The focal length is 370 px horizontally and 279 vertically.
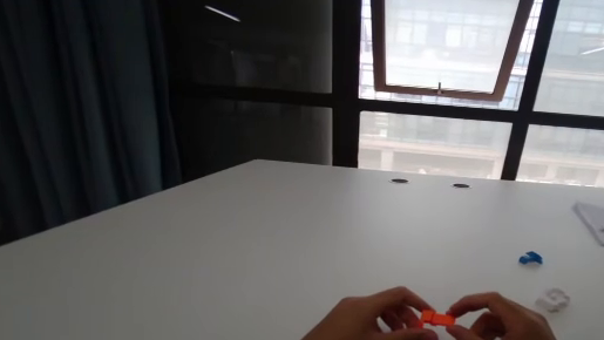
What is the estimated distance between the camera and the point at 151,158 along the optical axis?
202.9cm

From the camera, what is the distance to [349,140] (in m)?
1.746

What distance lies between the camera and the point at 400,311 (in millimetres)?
357

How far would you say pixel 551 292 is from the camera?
0.404 m

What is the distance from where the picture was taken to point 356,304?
0.334 m

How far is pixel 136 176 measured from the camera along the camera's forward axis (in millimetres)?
1982

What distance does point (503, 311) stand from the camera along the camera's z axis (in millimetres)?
279

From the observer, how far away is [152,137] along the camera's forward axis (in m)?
1.994
